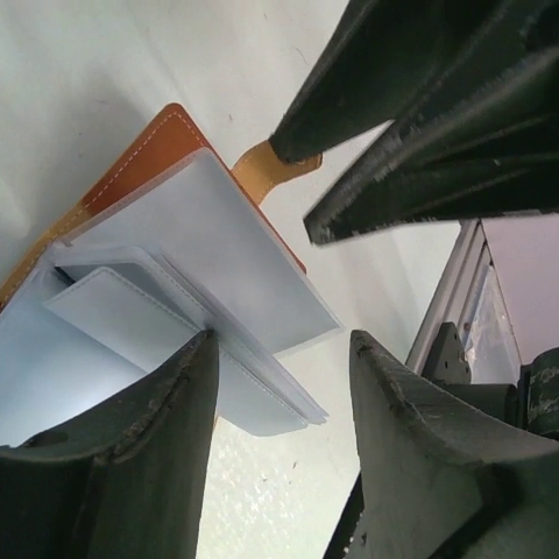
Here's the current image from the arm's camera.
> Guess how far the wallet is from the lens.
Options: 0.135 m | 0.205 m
0.135 m
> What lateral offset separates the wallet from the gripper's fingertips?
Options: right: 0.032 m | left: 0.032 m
left: 0.032 m
